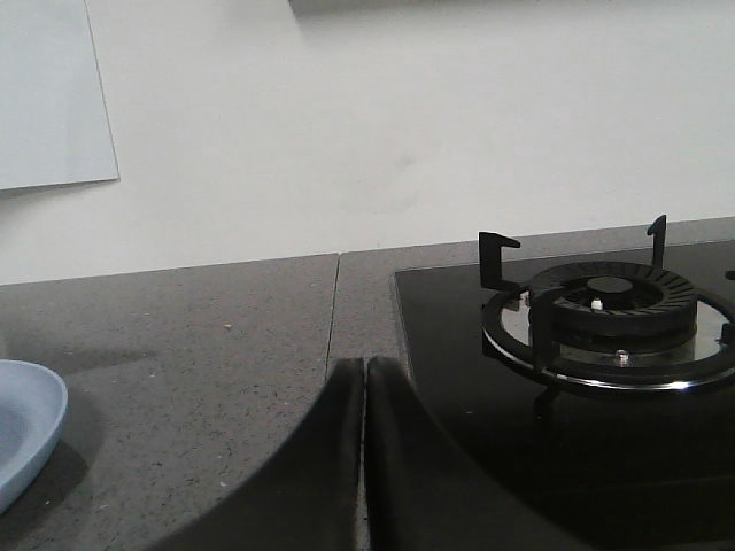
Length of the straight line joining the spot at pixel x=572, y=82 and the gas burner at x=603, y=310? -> Approximately 35.0 centimetres.
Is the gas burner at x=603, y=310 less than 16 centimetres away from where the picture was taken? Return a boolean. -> False
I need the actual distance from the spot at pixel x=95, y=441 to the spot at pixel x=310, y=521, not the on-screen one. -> Approximately 29.5 centimetres.
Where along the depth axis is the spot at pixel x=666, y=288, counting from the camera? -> Approximately 37.0 centimetres.
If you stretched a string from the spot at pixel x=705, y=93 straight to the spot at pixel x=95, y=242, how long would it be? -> Approximately 69.9 centimetres.
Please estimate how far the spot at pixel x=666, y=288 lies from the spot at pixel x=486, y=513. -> Approximately 35.2 centimetres.
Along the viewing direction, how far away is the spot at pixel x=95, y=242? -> Approximately 66.6 centimetres.
